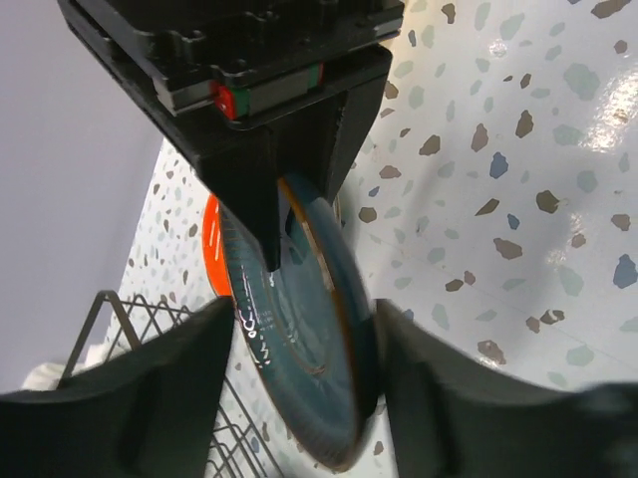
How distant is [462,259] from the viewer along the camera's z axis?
11.31 inches

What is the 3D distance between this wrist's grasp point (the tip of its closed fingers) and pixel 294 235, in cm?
2.9

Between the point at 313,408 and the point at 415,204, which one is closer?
the point at 313,408

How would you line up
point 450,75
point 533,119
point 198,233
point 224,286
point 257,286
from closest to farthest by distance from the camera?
point 257,286 → point 533,119 → point 450,75 → point 224,286 → point 198,233

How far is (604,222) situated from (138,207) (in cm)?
60.9

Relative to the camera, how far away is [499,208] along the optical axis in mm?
274

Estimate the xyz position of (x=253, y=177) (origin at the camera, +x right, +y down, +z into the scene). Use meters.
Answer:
(-0.022, -0.020, 0.118)

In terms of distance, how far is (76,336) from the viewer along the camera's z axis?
64.9 cm

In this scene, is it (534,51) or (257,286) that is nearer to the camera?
(257,286)

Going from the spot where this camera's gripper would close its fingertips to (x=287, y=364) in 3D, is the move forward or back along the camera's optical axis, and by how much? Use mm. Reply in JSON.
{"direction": "forward", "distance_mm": 53}

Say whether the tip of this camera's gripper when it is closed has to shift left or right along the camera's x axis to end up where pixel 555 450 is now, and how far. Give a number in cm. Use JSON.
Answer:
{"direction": "right", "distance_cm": 3.2}

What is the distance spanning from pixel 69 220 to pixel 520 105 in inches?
23.63

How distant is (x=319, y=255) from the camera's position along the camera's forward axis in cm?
11.4

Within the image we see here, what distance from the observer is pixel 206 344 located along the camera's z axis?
4.29 inches

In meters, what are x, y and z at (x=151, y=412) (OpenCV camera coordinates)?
(-0.034, 0.033, 0.074)

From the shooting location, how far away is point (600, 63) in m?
0.244

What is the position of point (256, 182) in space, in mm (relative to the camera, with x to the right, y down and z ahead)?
(-21, -18, 120)

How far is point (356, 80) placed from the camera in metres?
0.121

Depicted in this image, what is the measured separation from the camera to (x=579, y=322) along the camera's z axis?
238mm

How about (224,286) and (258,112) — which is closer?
(258,112)

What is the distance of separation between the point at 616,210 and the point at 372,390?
20.9cm

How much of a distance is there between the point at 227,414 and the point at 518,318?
0.330m

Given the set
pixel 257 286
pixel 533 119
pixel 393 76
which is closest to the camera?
pixel 257 286

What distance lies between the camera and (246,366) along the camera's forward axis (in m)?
0.423

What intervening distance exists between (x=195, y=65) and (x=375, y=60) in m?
0.059

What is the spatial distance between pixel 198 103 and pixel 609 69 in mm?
264

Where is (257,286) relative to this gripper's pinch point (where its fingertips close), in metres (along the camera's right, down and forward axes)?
(-0.031, 0.001, 0.075)
